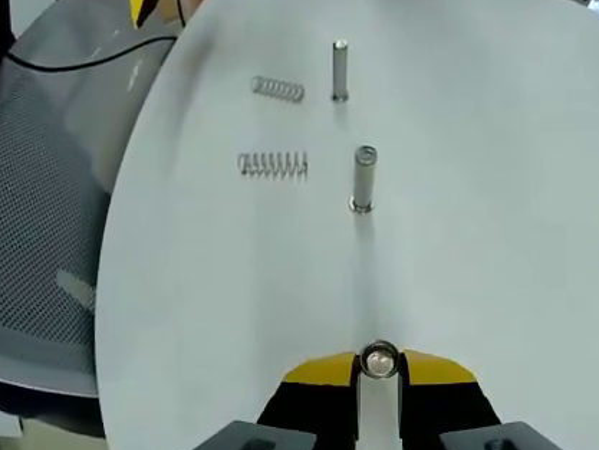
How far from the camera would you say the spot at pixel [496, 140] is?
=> Roughly 8.5 in.
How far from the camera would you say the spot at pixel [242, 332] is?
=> Roughly 7.0 in.
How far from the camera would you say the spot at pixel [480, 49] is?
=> Roughly 10.9 in.
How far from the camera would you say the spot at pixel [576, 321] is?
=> Roughly 5.6 in.
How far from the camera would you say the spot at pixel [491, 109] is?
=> Roughly 9.1 in.
